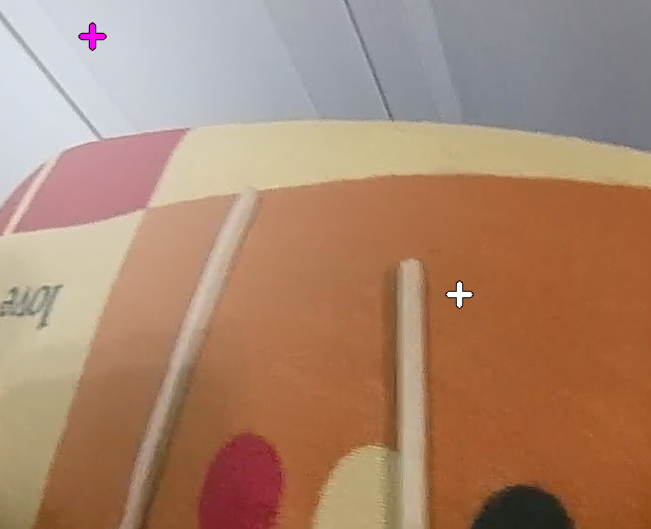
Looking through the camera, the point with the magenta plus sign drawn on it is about 25.5 inches away.
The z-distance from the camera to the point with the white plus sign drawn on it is 6.5 inches.
